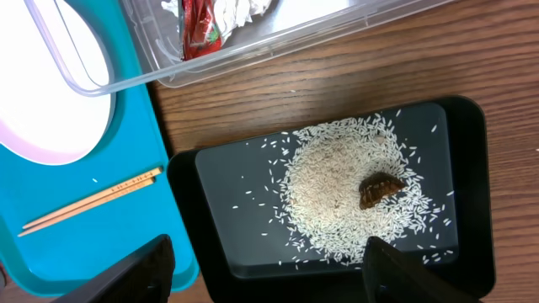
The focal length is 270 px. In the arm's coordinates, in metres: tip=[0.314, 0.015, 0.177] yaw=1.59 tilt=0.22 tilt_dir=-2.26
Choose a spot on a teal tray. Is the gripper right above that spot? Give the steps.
Teal tray: at (53, 259)
Spot straight below the gripper: (299, 133)
Offset right in the picture ≈ -0.344 m
Offset up in the picture ≈ -0.202 m
Picture right, in the arm's axes = (cos(yaw), sin(yaw)) = (cos(1.59), sin(1.59)) = (-0.019, 1.000)
Picture up, in the arm's axes = (-sin(yaw), cos(yaw)) = (-1.000, -0.019)
Move = offset right · picture right + offset up · picture up = -0.344 · (-0.019, 1.000) + (-0.202) · (-1.000, -0.019) = (0.209, -0.340) m
Target = tip + move = (0.314, 0.015) + (0.209, -0.340) = (0.523, -0.325) m
Length of the move = √(0.209² + (-0.340)²) = 0.399 m
Lined up (within 0.02 m)? 0.399 ≥ 0.02, so no
